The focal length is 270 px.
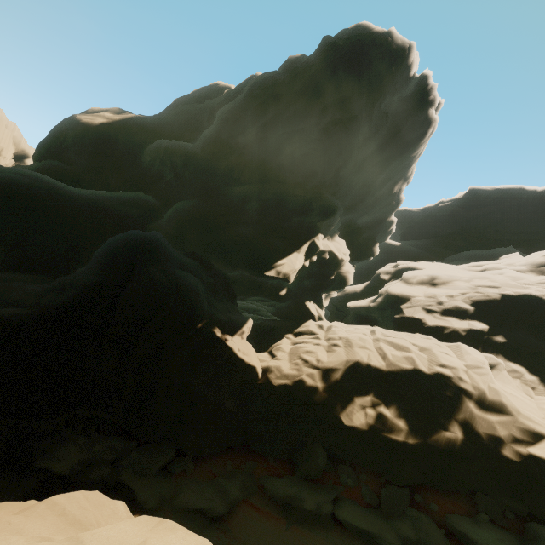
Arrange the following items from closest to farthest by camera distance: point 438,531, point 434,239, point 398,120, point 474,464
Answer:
point 438,531 → point 474,464 → point 398,120 → point 434,239

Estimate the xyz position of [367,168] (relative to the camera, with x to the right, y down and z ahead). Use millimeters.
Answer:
(9092, -9989, 26094)

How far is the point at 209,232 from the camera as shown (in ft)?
54.7

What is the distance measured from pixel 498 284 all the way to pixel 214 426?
22.1 meters

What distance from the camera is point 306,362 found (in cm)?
1398

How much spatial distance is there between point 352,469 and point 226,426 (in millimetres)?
6055

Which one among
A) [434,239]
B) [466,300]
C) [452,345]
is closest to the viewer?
[452,345]

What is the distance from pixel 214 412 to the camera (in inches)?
515

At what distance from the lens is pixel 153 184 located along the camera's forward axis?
25.0 metres

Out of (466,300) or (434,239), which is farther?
(434,239)

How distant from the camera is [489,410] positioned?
1191 centimetres

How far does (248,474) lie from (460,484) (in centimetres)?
902

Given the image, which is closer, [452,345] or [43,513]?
[43,513]

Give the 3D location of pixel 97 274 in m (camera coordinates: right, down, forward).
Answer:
(-7.36, 0.09, 11.46)

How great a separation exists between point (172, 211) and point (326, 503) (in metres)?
17.8

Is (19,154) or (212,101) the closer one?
(212,101)

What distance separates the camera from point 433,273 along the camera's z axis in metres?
24.0

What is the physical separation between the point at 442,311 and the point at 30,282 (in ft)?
77.1

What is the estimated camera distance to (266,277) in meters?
15.3

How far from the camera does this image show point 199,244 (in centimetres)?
1639

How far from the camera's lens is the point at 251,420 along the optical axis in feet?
43.6

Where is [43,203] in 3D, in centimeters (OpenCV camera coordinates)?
(-1209, -367, 1441)

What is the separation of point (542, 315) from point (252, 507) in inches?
808
